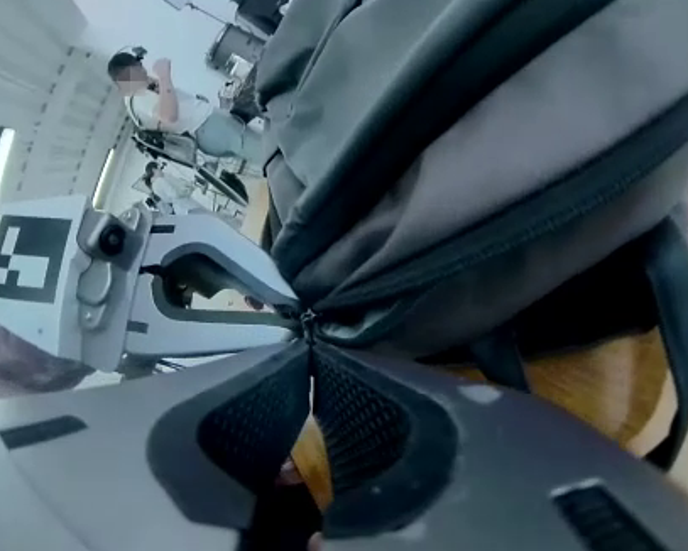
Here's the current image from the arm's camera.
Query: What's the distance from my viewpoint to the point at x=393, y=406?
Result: 7.2 centimeters
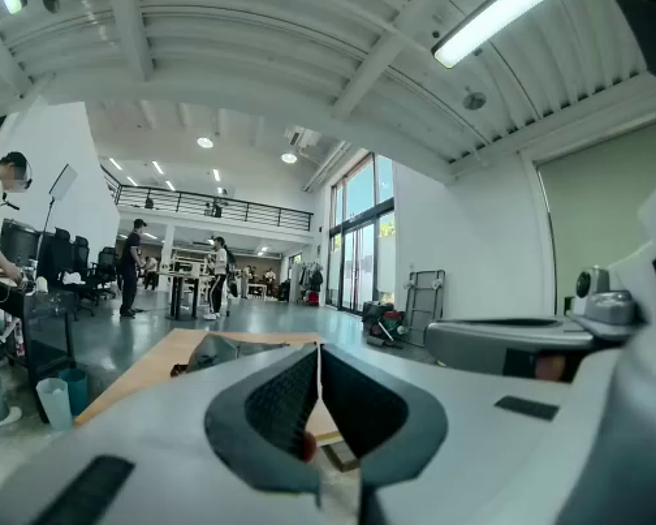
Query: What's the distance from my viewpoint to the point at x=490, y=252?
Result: 198.8 centimeters
